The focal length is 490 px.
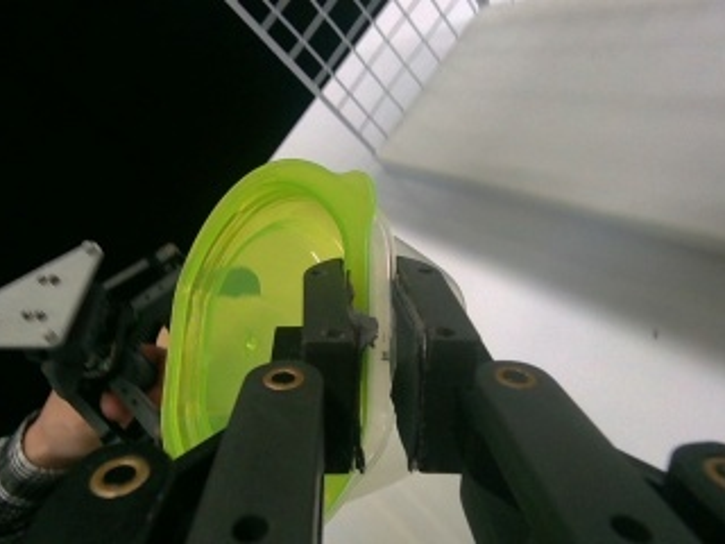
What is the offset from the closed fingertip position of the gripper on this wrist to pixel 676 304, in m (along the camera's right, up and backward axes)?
(0.131, -0.007, -0.103)

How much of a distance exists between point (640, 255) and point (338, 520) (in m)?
0.202

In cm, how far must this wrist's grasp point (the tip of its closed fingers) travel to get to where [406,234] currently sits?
23.4

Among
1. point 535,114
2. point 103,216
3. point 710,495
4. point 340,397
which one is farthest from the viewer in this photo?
point 103,216

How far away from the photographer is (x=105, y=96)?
0.967 meters

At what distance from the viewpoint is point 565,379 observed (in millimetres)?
229

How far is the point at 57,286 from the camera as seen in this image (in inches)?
10.11

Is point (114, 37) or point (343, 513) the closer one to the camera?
point (343, 513)

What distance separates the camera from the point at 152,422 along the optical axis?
267 mm

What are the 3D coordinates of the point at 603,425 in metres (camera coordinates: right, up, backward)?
(0.099, -0.063, -0.211)

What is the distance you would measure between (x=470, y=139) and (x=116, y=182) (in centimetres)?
94.8

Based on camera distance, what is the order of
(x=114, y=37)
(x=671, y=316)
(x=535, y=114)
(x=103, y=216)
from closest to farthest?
(x=671, y=316), (x=535, y=114), (x=114, y=37), (x=103, y=216)

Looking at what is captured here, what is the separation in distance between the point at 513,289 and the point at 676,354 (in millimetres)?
81

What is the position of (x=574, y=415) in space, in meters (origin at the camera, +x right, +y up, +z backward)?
(0.027, -0.018, -0.064)

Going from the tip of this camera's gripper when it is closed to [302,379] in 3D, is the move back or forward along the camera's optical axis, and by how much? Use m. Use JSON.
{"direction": "back", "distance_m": 0.042}

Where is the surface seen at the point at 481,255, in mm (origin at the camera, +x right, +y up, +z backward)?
(69, 10, -294)

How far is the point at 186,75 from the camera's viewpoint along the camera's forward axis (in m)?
1.036

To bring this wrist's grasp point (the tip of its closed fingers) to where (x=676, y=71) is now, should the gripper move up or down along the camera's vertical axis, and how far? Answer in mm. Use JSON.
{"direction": "up", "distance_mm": 106}

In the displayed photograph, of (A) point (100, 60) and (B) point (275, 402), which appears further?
(A) point (100, 60)

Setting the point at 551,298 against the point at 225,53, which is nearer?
the point at 551,298

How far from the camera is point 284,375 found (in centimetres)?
7.2

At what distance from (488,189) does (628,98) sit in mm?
83

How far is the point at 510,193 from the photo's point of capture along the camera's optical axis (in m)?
0.286

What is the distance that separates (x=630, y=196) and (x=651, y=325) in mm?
61

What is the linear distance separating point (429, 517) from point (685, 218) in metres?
0.175

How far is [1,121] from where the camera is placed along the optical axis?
0.891m

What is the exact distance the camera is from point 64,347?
0.258 metres
